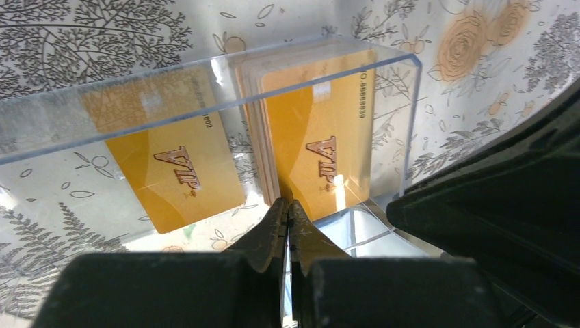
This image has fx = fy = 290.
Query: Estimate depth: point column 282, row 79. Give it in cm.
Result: 11.7
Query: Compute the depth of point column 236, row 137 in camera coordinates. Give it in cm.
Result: 16.5
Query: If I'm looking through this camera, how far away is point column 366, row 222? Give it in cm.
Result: 23.0
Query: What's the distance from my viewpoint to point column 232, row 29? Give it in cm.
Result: 13.6
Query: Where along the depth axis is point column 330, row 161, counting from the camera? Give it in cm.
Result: 14.9
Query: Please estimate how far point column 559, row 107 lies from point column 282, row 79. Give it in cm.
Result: 9.9
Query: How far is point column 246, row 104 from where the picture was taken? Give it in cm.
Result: 14.4
